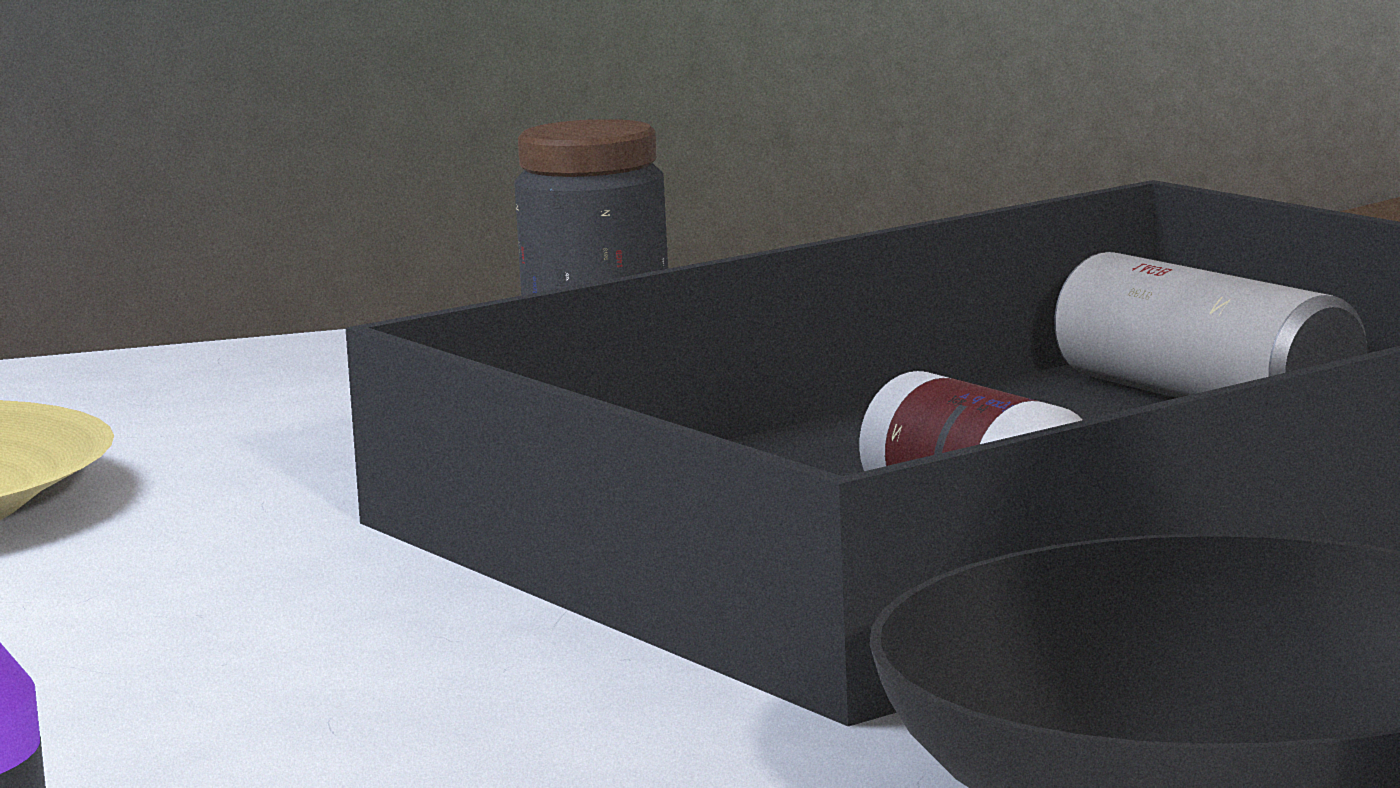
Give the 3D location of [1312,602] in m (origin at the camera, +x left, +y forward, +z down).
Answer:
(-0.180, 0.938, 0.061)

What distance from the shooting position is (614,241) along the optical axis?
4.255ft

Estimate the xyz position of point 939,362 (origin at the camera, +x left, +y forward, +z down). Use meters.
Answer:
(-0.100, 1.334, -0.013)

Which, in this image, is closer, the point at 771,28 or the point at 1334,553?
the point at 1334,553

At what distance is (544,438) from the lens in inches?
42.12

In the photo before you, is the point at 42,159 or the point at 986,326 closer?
the point at 986,326

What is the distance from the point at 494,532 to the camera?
1.109 m

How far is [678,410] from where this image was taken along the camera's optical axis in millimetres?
1261

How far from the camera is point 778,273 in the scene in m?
1.278

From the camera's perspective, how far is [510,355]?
1.211m

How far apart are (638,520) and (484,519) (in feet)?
0.330

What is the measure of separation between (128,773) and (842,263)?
45.1 cm

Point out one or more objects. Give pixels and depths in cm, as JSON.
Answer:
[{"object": "can", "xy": [1194, 326], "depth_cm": 126.4}]

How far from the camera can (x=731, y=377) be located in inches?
50.11

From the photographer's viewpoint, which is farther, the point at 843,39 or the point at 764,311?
the point at 843,39

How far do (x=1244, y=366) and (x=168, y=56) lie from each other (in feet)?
9.382

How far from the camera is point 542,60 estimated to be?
14.159 feet

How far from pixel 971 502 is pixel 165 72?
3093 mm
